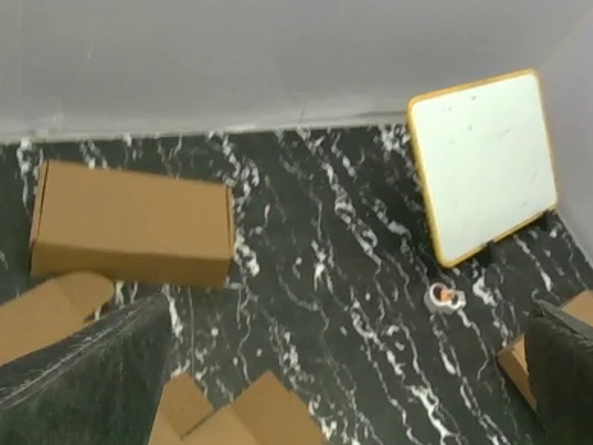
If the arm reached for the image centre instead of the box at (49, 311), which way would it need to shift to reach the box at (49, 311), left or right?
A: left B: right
A: left

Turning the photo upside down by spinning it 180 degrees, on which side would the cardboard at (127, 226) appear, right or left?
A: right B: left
A: right

